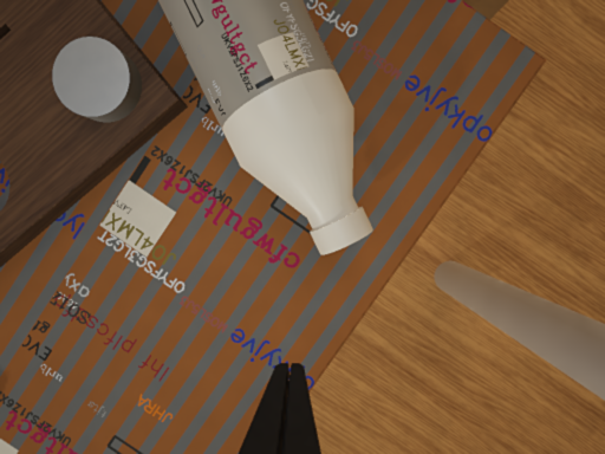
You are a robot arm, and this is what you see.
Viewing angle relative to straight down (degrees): 4°
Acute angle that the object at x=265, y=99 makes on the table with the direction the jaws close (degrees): 65°
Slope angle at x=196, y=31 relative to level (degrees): 39°
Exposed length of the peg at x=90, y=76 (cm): 1.5cm
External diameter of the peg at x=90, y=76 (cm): 4.0cm
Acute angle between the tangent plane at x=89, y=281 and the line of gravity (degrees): 90°
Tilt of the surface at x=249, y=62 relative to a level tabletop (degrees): 9°
